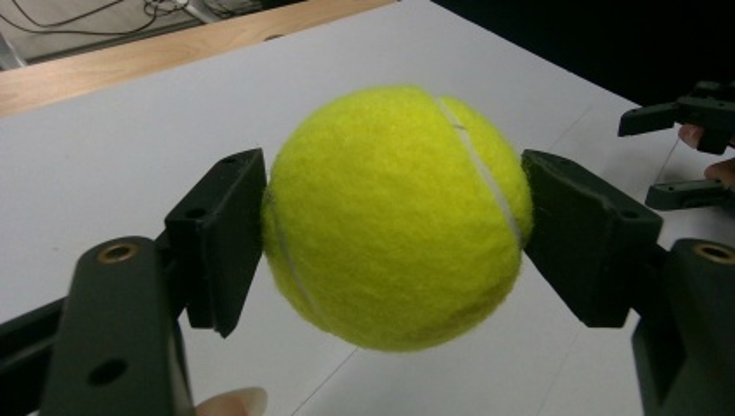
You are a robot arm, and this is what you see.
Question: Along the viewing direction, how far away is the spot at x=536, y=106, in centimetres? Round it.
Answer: 42 centimetres.

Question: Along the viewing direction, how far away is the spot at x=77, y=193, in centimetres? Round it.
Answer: 24 centimetres.

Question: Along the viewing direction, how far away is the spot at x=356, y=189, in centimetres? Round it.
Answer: 8 centimetres.

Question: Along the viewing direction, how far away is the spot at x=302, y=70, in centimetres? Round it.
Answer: 38 centimetres.

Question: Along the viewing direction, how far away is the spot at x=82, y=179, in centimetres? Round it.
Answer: 25 centimetres.

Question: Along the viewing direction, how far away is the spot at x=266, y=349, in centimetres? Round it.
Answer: 20 centimetres.

